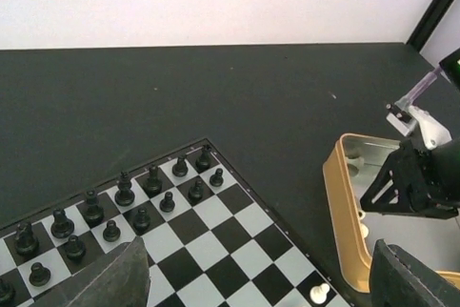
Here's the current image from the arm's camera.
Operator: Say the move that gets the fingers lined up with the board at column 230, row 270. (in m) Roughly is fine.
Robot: Left by 0.03 metres, down by 0.20 metres
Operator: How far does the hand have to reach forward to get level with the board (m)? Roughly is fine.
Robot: 0.19 metres
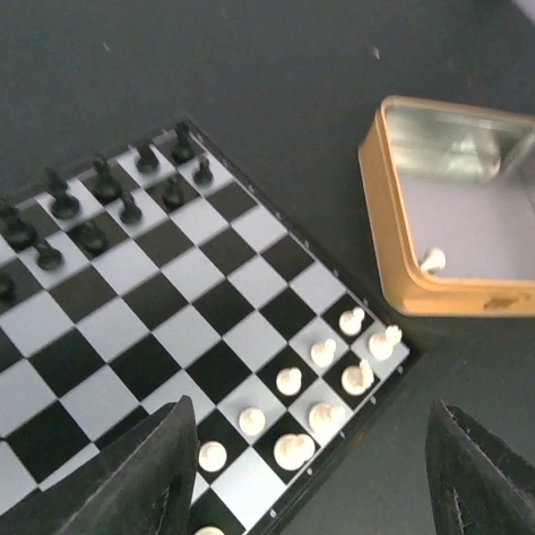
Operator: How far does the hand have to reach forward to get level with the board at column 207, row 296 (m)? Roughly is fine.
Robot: 0.19 metres
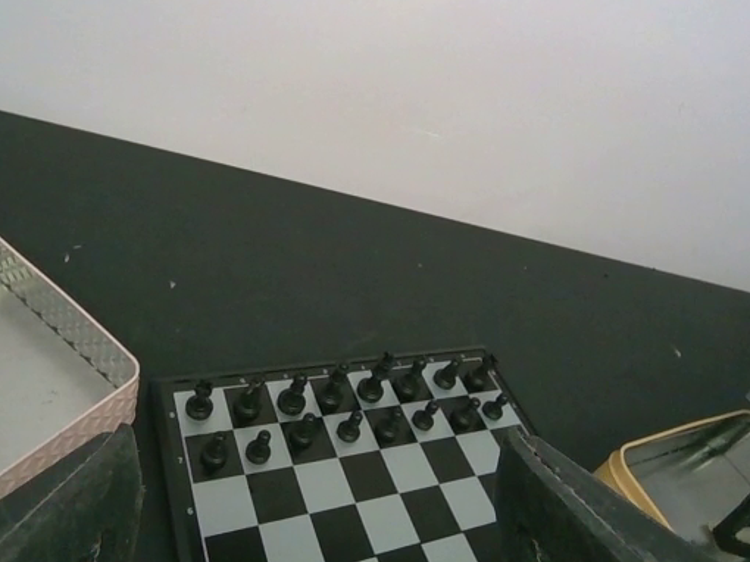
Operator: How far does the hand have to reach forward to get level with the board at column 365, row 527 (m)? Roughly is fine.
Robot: 0.17 metres
